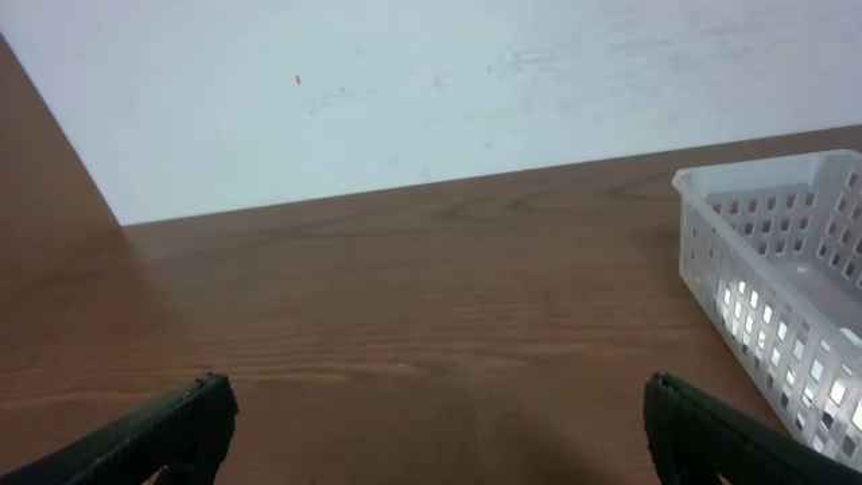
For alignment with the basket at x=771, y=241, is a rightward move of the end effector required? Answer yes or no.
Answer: Yes.
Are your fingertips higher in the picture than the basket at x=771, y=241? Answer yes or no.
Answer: No.
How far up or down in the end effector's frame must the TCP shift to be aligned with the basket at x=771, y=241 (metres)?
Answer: 0.080 down
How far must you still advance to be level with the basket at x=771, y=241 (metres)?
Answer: 0.245
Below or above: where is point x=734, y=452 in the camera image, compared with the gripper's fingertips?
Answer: Below.
